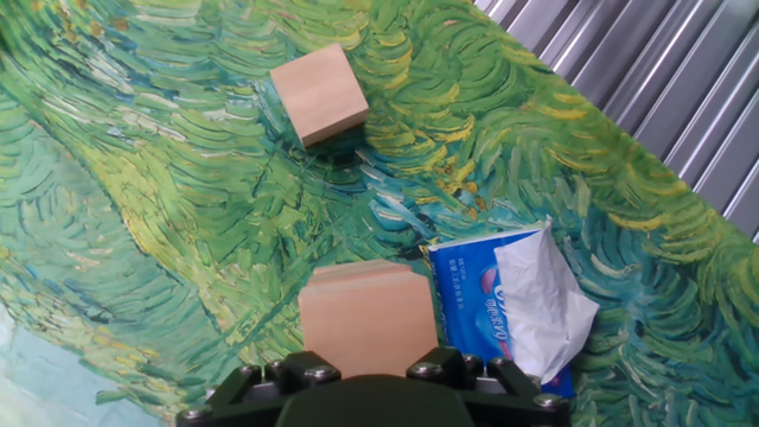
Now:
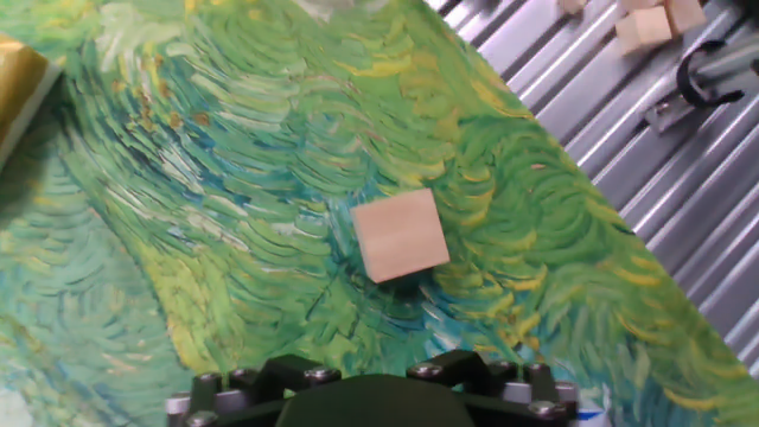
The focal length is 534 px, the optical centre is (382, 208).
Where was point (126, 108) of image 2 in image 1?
[48, 25]
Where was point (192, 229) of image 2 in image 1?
[129, 127]
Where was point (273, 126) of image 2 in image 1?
[188, 20]
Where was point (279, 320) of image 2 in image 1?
[226, 200]
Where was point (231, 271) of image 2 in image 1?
[173, 160]
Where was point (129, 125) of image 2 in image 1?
[54, 40]
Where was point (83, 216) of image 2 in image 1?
[25, 128]
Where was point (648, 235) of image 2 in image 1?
[568, 72]
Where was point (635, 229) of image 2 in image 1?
[553, 68]
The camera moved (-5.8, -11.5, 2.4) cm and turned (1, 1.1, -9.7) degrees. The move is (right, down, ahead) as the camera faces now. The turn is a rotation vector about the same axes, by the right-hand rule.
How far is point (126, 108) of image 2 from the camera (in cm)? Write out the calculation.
Match in image 1: (48, 25)
Lens distortion: small
Without the rotation = (48, 25) rotated by (-1, -1.1, 9.7) degrees = (71, -21)
Parallax in y = -21 - 108 = -129 px
Pixels from centre = -21 - 208 = -229 px
Depth = (focal length * move down - pixels from centre * move ahead) / parallax = (534 * (-11.5) - (-229) * 2.4) / (-129) = (-6141 - (-549.6)) / (-129) = -5591.4 / (-129) = 43.3 cm
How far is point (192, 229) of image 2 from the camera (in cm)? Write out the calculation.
Match in image 1: (129, 127)
Lens distortion: small
Without the rotation = (129, 127) rotated by (-1, -1.1, 9.7) degrees = (134, 93)
Parallax in y = 93 - 229 = -136 px
Pixels from centre = 93 - 208 = -115 px
Depth = (focal length * move down - pixels from centre * move ahead) / parallax = (534 * (-11.5) - (-115) * 2.4) / (-136) = (-6141 - (-276)) / (-136) = -5865 / (-136) = 43.1 cm
